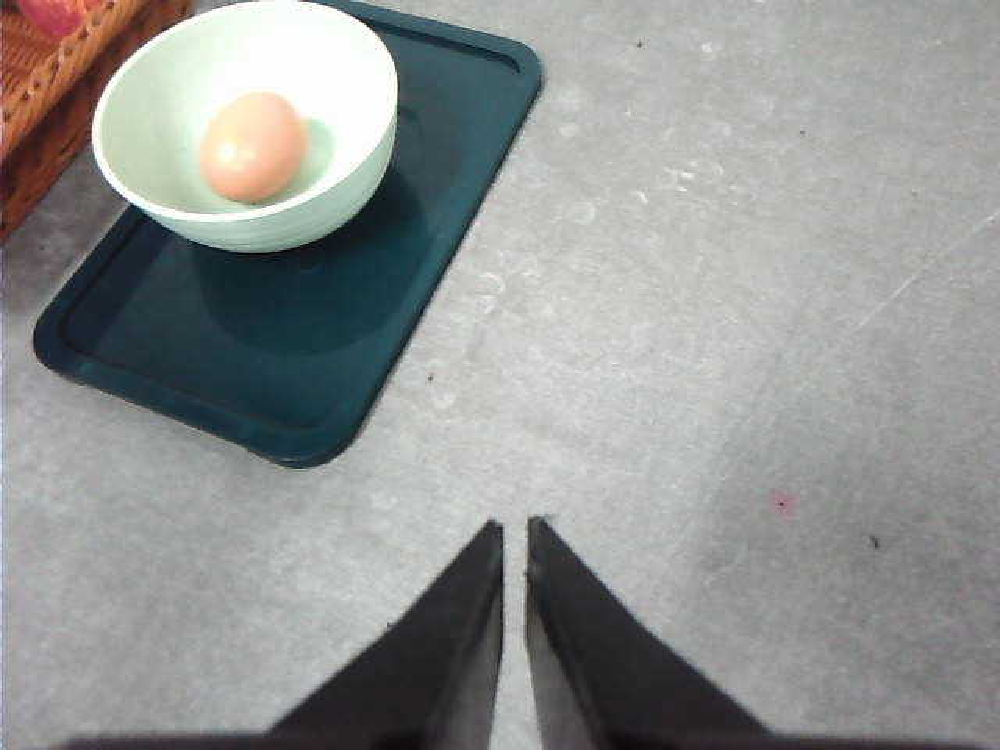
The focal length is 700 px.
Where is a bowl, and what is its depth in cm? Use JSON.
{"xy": [310, 53], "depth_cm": 33.1}
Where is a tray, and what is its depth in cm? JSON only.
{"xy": [269, 350], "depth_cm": 32.4}
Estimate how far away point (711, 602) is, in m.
0.274
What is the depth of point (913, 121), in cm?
37.9
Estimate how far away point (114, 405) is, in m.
0.318
